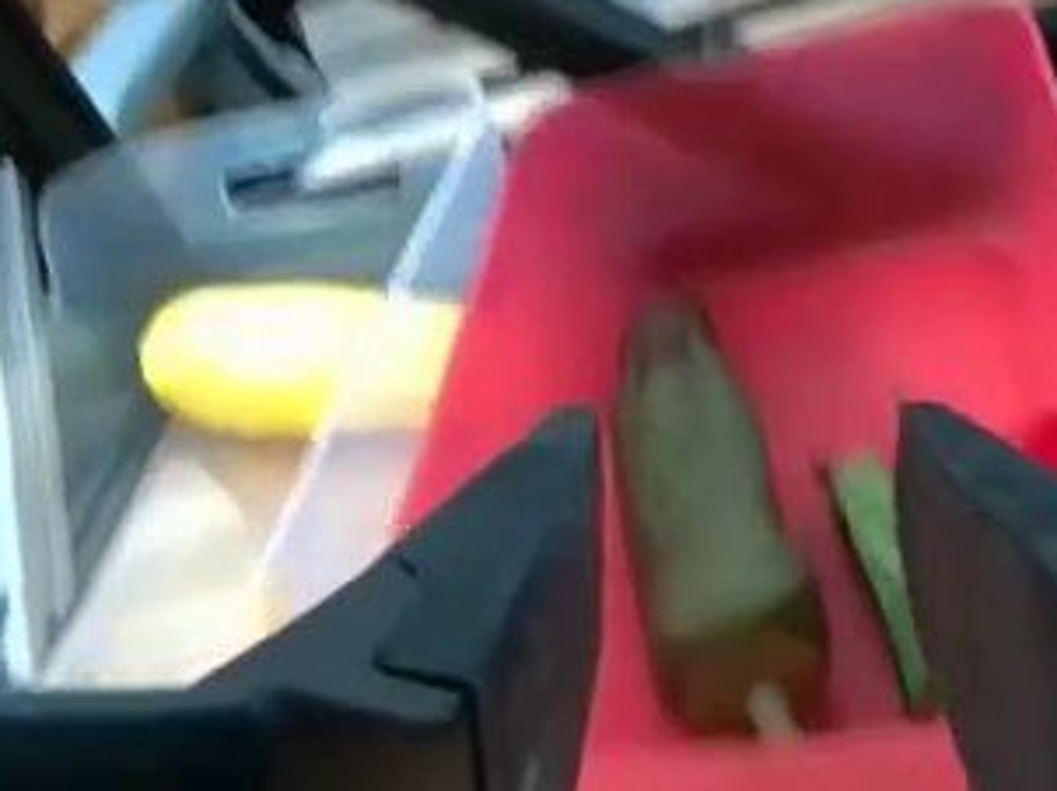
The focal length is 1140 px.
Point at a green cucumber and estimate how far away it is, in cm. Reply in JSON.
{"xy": [712, 519], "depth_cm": 21.4}
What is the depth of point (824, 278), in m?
0.308
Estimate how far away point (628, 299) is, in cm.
30.1
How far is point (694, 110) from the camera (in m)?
0.296
